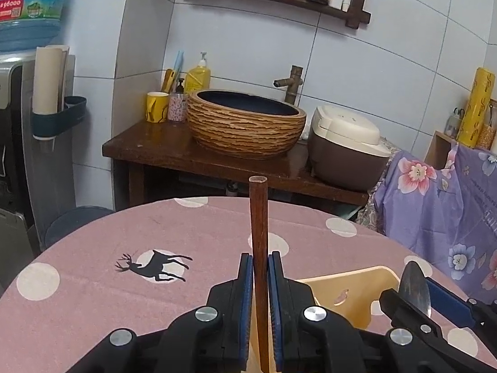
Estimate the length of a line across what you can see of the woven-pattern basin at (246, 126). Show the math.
Actual span ≈ 34.3 cm
Edges: (186, 113), (298, 137)
Apparent span = √((298 − 186)² + (137 − 113)²) = 115 px
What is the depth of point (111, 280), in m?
0.318
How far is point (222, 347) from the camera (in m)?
0.069
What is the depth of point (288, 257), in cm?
44.7
